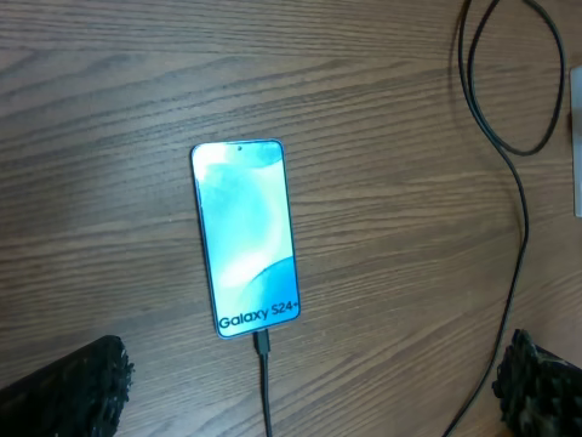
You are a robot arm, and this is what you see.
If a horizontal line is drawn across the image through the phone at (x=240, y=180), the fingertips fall below it.
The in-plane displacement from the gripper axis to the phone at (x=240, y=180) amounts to 0.06 metres left and 0.04 metres down.
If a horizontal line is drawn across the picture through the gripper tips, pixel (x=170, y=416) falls below it.
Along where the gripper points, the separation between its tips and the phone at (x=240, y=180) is 0.23 metres.
